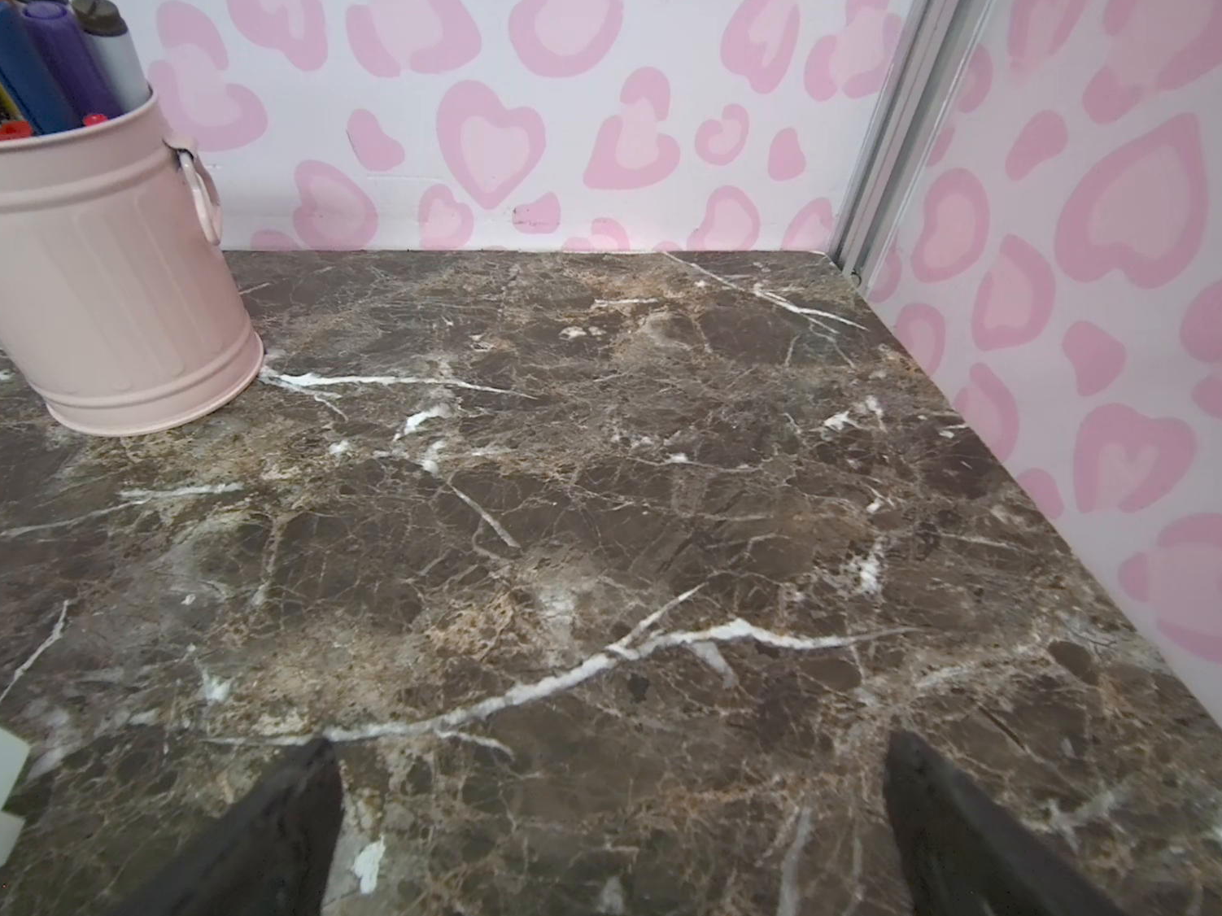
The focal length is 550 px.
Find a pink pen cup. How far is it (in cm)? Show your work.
Location: (78, 260)
Edge pixels: (15, 141), (105, 435)
Apparent size = sqrt((105 - 15)^2 + (435 - 141)^2) = 307 px
Physical size ≈ 11.6 cm
Distance from the camera = focal length * physical size / apparent size = 550 * 11.6 / 307 = 20.8 cm
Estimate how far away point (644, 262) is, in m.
0.398
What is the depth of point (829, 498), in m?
0.258
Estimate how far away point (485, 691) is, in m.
0.187
